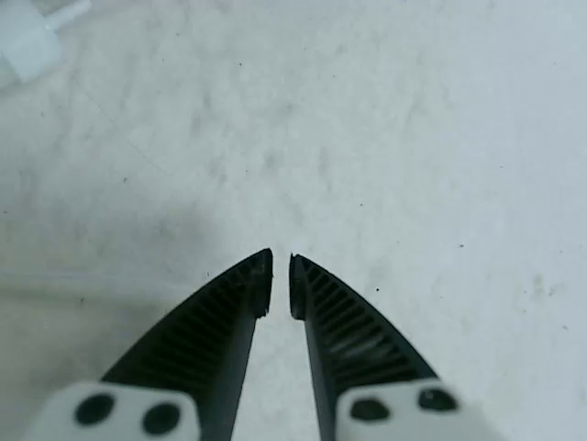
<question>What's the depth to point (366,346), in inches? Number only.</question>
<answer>3.8</answer>
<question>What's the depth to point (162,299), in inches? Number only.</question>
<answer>7.4</answer>
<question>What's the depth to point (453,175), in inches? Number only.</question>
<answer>10.5</answer>
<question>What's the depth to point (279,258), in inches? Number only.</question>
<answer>8.2</answer>
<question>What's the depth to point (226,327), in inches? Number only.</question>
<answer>4.1</answer>
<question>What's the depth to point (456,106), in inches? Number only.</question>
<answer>11.0</answer>
